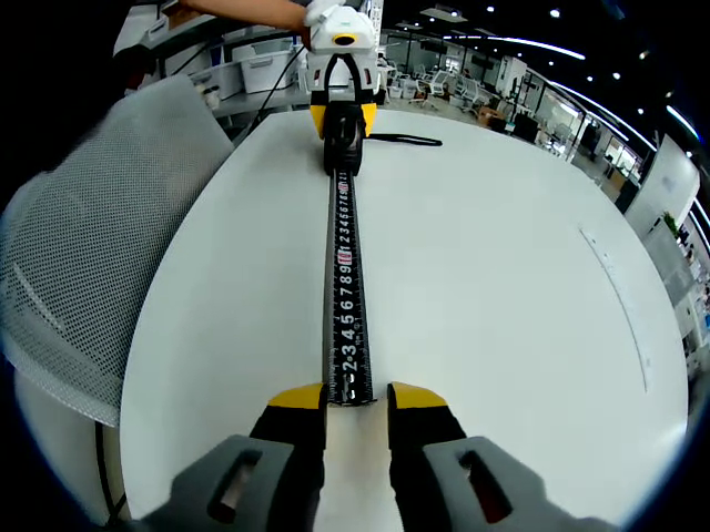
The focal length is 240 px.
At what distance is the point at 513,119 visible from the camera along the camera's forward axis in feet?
10.75

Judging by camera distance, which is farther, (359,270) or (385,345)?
(359,270)

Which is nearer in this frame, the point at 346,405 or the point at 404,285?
the point at 346,405

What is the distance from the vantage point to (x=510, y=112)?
3.28m

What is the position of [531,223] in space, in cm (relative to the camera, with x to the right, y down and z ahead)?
(23.2, -6.8, 24.8)

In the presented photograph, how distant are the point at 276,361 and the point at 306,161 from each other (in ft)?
0.86

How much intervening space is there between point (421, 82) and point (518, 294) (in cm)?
528.6

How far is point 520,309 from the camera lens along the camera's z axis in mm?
168

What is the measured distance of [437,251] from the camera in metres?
0.20

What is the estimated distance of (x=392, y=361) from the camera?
141mm

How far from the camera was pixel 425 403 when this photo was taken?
8.1cm

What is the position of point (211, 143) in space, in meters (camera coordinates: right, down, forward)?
(-0.240, -0.213, 0.284)

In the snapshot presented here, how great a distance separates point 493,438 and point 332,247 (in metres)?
0.18

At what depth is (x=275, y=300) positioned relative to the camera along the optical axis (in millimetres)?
162

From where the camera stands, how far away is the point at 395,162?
0.983 ft

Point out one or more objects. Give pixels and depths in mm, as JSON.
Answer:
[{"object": "case", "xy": [343, 140], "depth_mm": 231}, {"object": "blade", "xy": [345, 276], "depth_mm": 163}]

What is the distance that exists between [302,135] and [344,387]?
1.301 feet

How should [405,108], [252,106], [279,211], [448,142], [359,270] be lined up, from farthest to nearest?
[405,108] → [252,106] → [448,142] → [279,211] → [359,270]
